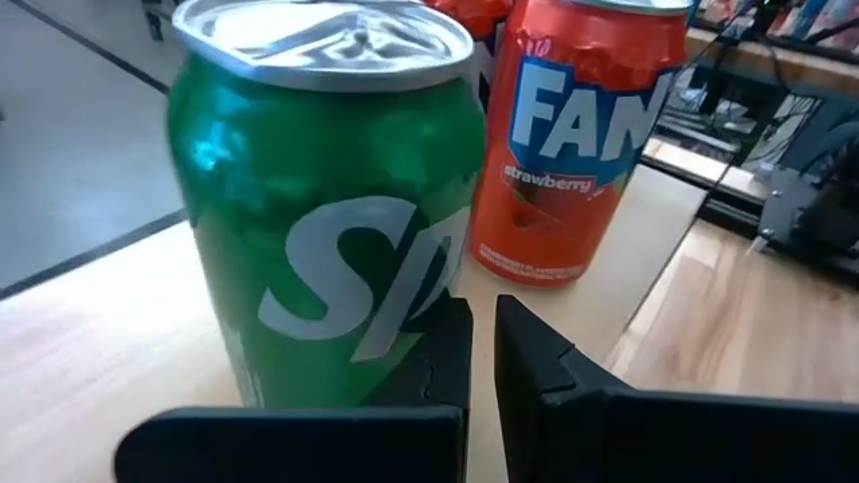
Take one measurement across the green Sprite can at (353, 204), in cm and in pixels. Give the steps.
Physical size ≈ 5.8 cm
Edge pixels: (184, 204), (471, 204)
Size in the image = 471 − 184 = 287 px
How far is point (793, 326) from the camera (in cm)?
41.5
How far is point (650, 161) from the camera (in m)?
0.610
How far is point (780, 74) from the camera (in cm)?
120.6
